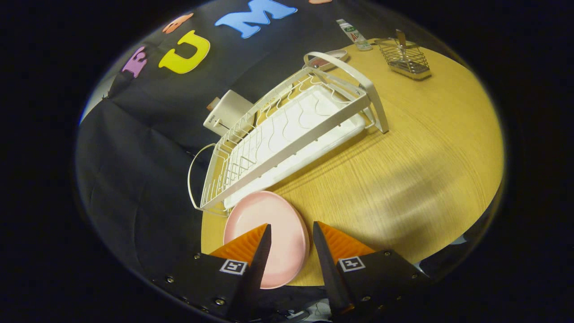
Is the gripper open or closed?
Open
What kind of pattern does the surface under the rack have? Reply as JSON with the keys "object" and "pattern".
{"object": "table surface", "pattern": "wood grain"}
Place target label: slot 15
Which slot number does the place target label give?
Slot 15
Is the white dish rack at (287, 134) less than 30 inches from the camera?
Yes
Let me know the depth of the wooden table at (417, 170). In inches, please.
4.6
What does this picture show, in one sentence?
A gripper is over a pink plate beside a white dish rack on a wooden surface, with colourful letters on a dark backdrop behind.
